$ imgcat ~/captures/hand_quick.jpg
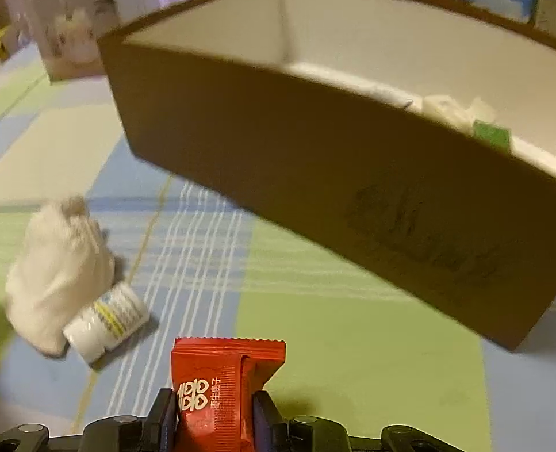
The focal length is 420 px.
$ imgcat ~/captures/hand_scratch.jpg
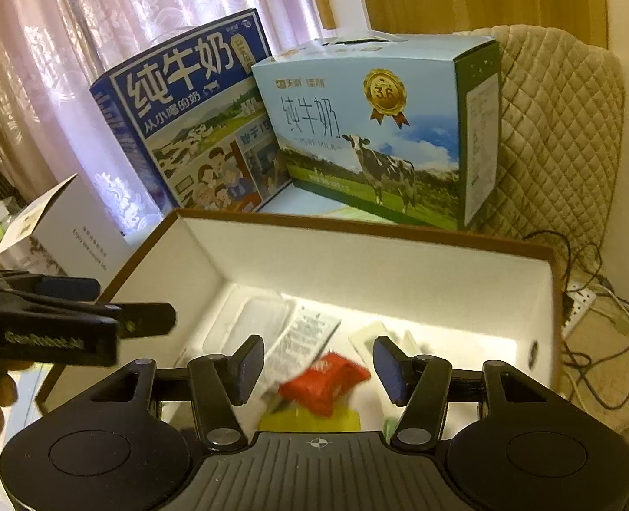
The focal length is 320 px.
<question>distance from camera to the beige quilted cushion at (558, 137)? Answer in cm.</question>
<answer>Its depth is about 41.5 centimeters.</answer>
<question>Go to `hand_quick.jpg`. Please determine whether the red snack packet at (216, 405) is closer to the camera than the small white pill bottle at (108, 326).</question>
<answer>Yes</answer>
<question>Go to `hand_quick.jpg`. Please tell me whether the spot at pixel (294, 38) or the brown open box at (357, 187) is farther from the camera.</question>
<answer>The spot at pixel (294, 38) lies farther out.</answer>
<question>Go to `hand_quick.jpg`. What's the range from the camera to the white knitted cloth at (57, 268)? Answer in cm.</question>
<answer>It's about 22.4 centimeters away.</answer>
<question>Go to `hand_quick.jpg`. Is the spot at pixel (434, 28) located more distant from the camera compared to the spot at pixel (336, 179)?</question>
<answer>Yes</answer>
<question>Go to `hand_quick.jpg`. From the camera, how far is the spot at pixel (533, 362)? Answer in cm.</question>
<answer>It's roughly 21.6 centimeters from the lens.</answer>
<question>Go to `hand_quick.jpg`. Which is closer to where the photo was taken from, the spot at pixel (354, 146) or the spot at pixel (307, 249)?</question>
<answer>I'd say the spot at pixel (354, 146).</answer>
